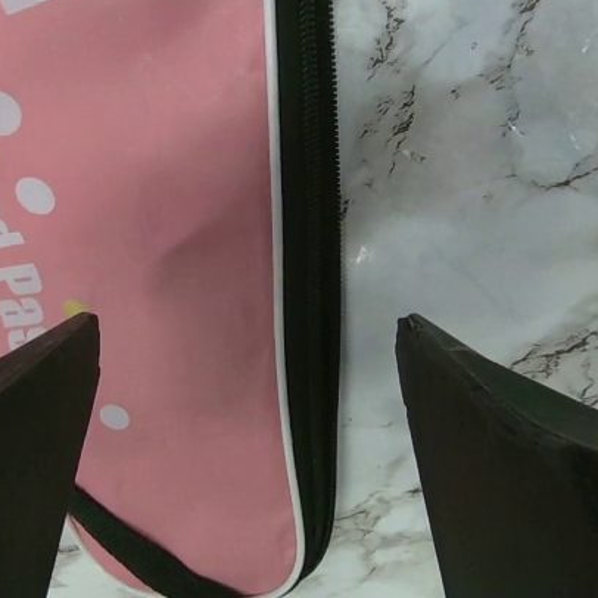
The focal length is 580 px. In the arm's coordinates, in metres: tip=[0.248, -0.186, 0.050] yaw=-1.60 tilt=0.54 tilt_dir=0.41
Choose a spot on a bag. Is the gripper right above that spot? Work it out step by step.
Bag: pixel (78, 81)
Spot straight below the gripper: (266, 294)
Error right in the image ≈ -0.047 m
Error up in the image ≈ 0.059 m
Image right, in the arm's axes = (cos(yaw), sin(yaw)) = (cos(-1.60), sin(-1.60)) = (-0.029, -1.000)
Image up, in the arm's axes = (-sin(yaw), cos(yaw)) = (1.000, -0.029)
Move = error right × image right + error up × image up = -0.047 × (-0.029, -1.000) + 0.059 × (1.000, -0.029) = (0.060, 0.045) m
Target = tip + move = (0.248, -0.186) + (0.060, 0.045) = (0.308, -0.141) m
Length of the move = √(0.060² + 0.045²) = 0.075 m
Lined up (within 0.02 m)? 0.075 ≥ 0.02, so no
